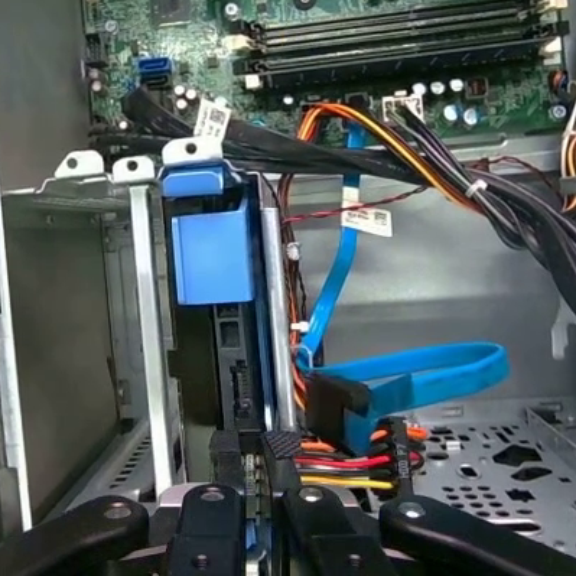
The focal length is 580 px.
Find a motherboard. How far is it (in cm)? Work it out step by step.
Position in the image: (267, 0)
Edge pixels: (85, 10), (559, 10)
Apparent size = 559 - 85 = 474 px
True size ≈ 24.3 cm
Distance = focal length · true size / apparent size = 580 · 24.3 / 474 = 29.7 cm
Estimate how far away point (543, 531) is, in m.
0.198
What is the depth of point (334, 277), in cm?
25.0
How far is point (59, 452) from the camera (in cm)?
23.1
